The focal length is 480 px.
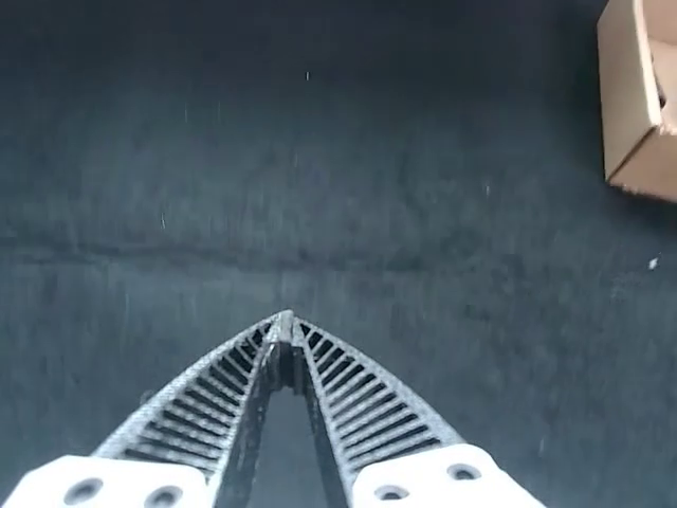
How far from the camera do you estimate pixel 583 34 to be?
0.332 m

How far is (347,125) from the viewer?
268 millimetres

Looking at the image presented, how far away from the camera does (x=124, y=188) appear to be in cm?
23.4

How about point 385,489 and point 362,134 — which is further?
point 362,134

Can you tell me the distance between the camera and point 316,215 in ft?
0.774

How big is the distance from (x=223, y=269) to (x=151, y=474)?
0.148 meters

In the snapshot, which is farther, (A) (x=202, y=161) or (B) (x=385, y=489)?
(A) (x=202, y=161)

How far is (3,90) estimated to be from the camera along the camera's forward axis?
0.254 meters

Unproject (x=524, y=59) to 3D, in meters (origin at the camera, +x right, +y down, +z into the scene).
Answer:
(0.120, -0.128, 0.312)

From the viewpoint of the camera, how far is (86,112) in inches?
9.95

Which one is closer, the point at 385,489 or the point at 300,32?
the point at 385,489

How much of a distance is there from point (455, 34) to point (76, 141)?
0.241 m

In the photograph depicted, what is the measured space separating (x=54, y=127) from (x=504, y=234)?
0.236 metres

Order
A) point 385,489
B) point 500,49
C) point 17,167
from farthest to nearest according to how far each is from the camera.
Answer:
1. point 500,49
2. point 17,167
3. point 385,489

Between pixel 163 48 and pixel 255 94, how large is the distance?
64mm

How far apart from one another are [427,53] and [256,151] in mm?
137

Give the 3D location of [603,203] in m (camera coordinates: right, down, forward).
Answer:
(0.142, -0.029, 0.258)

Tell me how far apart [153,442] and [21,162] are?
0.685ft

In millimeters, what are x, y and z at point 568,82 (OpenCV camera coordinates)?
(146, -111, 305)

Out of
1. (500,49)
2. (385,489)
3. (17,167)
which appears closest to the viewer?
(385,489)

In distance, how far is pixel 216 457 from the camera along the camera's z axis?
8.4 centimetres

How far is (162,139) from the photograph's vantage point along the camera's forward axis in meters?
0.250

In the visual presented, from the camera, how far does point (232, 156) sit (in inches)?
9.80
